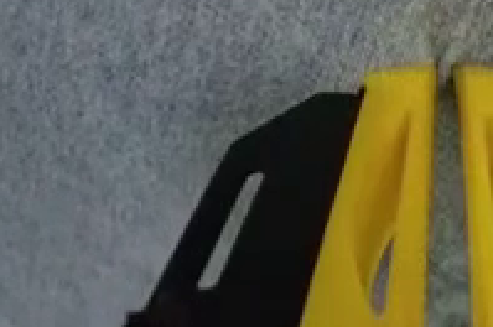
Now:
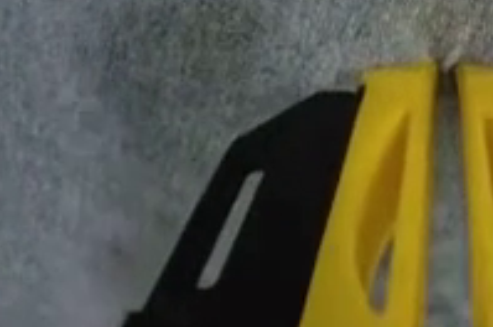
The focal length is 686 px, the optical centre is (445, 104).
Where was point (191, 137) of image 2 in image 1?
[205, 150]
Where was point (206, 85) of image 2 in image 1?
[219, 97]
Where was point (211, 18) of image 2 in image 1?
[226, 30]
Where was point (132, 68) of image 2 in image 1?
[156, 85]
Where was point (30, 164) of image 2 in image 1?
[65, 187]
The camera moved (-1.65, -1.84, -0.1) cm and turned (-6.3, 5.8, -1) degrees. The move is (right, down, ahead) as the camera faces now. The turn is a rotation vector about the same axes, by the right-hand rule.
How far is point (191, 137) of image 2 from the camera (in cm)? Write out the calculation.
In image 1: (205, 150)
Lens distortion: too large to triangulate
Estimated depth ~ 19.9 cm
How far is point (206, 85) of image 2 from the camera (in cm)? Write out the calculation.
In image 1: (219, 97)
Lens distortion: too large to triangulate
Estimated depth ~ 18.8 cm
